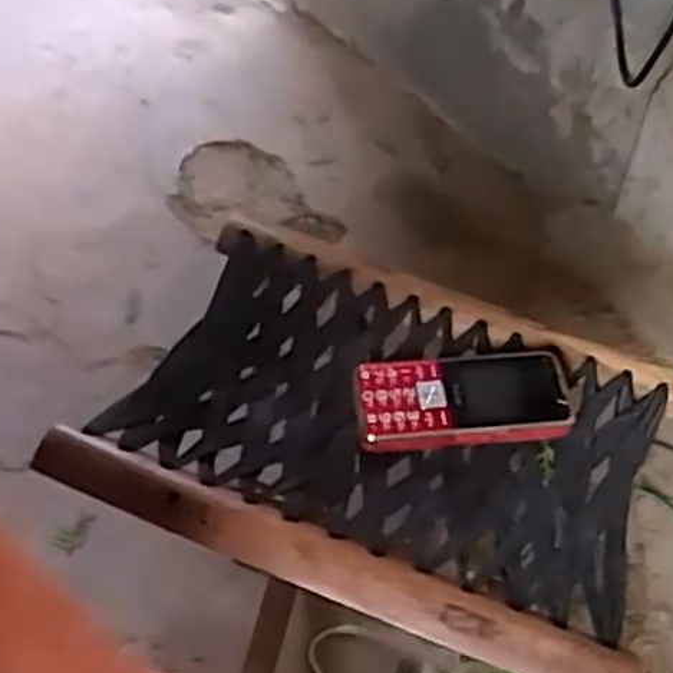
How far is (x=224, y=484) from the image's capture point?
0.459m

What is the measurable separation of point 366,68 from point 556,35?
0.413m

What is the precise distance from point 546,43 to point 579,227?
224 millimetres

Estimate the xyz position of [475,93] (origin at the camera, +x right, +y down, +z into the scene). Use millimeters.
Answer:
(199, -343, 1260)

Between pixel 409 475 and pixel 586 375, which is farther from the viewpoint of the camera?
pixel 586 375

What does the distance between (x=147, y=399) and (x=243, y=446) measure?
0.199 ft

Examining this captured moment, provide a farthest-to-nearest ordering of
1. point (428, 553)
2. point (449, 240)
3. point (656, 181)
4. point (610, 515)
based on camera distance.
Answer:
point (449, 240) → point (656, 181) → point (610, 515) → point (428, 553)

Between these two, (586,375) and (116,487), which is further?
(586,375)

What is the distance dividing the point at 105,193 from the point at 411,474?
0.791 meters

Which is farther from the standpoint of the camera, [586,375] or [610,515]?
[586,375]

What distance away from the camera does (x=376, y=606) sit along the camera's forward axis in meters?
0.415

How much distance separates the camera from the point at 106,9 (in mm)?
1498

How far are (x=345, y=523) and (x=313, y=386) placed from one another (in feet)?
0.341

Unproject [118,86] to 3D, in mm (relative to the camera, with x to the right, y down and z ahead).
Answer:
(-315, -360, 1314)

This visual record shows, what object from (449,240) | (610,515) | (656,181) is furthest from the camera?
(449,240)

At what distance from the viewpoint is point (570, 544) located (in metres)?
0.450

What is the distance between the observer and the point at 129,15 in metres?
1.483

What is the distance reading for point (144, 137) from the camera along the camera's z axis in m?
1.275

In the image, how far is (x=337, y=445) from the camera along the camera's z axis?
0.496 m

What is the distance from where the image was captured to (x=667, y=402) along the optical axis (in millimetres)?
532

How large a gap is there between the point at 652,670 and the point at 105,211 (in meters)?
0.821

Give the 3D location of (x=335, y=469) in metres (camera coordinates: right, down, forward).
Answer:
(-0.001, 0.074, 0.478)

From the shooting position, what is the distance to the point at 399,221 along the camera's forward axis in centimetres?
117.9
